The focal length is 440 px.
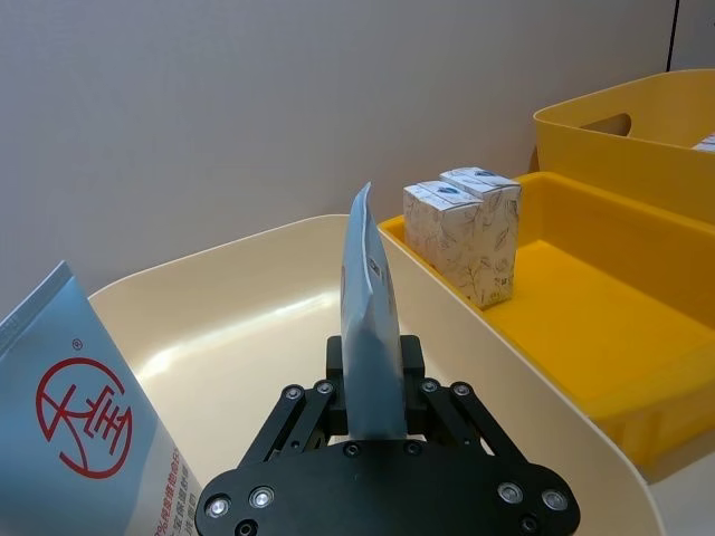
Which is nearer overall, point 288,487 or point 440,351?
point 288,487

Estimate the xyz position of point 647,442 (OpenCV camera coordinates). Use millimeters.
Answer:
(141, 84, 210)

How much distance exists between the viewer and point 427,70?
37.7 centimetres

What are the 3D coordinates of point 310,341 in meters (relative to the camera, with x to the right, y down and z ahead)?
(-0.039, 0.060, 0.371)

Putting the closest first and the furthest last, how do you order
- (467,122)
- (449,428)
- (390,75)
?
(449,428) < (390,75) < (467,122)

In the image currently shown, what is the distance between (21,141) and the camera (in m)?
0.305

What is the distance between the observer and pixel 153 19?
300mm

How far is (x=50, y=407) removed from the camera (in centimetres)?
12.1

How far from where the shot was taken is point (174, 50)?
31.2 centimetres

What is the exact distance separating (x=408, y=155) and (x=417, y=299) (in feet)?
0.512

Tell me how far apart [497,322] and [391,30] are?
24.8 centimetres

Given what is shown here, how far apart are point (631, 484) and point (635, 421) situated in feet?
0.163

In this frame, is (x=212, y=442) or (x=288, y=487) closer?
(x=288, y=487)

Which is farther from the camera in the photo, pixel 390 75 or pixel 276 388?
pixel 390 75

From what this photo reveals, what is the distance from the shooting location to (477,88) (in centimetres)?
39.9

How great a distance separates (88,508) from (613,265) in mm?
376

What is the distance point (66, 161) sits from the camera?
0.319m

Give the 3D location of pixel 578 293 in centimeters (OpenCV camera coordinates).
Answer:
(18.1, 1.9, 35.6)

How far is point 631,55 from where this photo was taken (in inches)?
17.24

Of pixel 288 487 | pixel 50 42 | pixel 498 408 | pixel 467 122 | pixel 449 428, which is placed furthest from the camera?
pixel 467 122

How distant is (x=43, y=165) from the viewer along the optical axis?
0.316m

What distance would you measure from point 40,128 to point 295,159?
183 mm

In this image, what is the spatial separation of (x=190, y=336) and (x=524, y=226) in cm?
32.6
